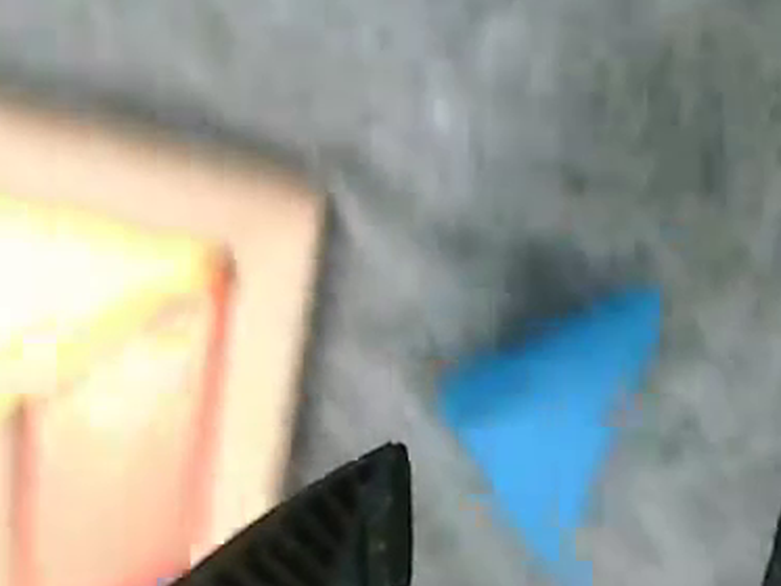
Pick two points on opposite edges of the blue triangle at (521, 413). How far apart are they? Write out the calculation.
Actual size ~ 2.7 cm
Opposite edges: (442, 391), (609, 439)
Size in the image = sqrt((609 - 442)**2 + (439 - 391)**2) = 174 px
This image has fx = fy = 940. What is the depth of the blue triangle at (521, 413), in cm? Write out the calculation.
Depth = focal length * actual size / size in the image = 940 * 2.7 / 174 = 14.6 cm
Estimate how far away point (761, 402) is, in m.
0.143
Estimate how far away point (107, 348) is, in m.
0.132
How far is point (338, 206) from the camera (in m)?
0.131
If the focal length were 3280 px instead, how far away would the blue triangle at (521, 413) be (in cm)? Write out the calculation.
Depth = focal length * actual size / size in the image = 3280 * 2.7 / 174 = 50.9 cm
